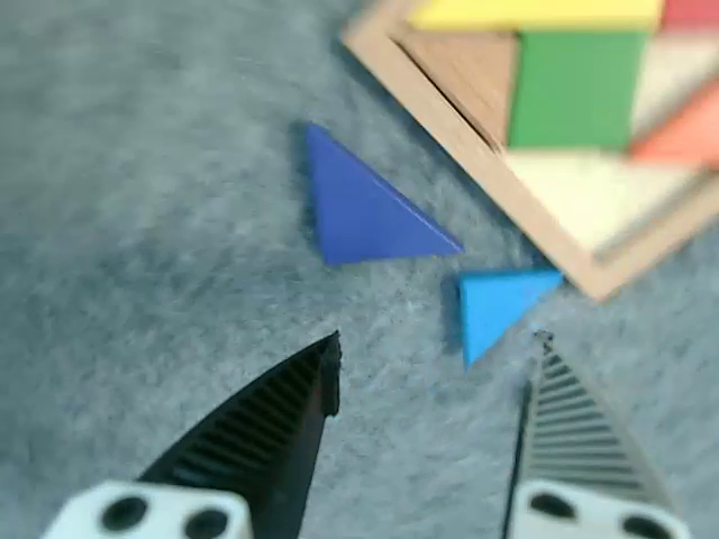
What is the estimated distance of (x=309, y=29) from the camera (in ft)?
0.507

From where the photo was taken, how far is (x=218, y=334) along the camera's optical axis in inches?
7.86

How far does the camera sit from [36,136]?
0.172m

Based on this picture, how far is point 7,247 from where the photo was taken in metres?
0.190

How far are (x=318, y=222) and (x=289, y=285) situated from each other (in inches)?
1.24

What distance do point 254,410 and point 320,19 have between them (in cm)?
11.7

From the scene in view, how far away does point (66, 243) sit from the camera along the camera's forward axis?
0.187 metres

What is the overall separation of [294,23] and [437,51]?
4.4 cm

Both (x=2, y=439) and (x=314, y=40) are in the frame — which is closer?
(x=314, y=40)

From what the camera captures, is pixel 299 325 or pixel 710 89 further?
pixel 299 325

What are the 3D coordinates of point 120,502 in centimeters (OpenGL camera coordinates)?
(-3.4, -3.3, -7.3)

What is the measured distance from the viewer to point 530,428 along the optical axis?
8.8 cm

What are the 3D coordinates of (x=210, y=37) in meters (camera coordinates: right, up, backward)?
(-0.046, 0.072, -0.157)

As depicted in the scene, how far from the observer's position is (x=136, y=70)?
0.532ft

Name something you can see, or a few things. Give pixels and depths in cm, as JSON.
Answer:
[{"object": "dark blue triangle", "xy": [366, 215], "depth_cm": 16.7}, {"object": "light blue triangle", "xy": [494, 309], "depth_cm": 17.9}]

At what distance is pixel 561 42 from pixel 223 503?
141mm

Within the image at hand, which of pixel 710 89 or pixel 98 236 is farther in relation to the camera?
pixel 98 236

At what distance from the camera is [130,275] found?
0.191 meters
